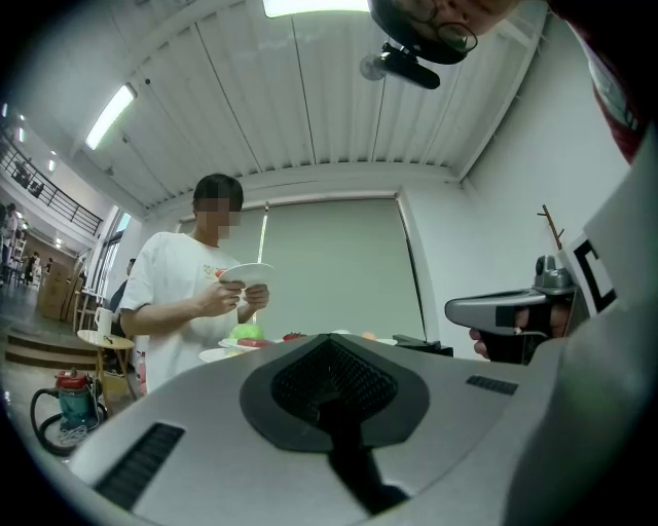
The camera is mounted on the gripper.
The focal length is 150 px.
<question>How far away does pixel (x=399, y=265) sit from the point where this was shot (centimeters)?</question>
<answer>That's 155.6 cm.</answer>
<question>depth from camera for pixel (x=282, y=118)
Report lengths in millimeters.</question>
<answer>It's about 1200 mm away.</answer>
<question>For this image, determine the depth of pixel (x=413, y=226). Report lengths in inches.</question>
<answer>The depth is 61.0 in.</answer>
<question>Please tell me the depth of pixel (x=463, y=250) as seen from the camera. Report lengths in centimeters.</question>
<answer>That's 134.3 cm.</answer>
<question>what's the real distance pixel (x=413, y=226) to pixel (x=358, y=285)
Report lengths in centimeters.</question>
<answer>My estimate is 87.5 cm.</answer>
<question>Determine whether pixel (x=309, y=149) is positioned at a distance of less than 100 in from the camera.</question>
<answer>yes</answer>
